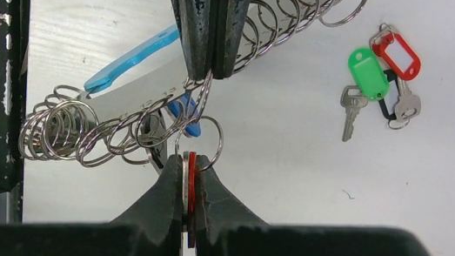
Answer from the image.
Hit the red-tagged key at (389,45) sideways toward the nearest side edge of the frame. Which way is that, right or left? Answer: Right
Should the camera swing left or right to carry the red-tagged key at (389,45) away from the centre of the view? Answer: Left
Relative to the silver key at (408,104), is steering to the right a move toward or away from it? Answer: Toward
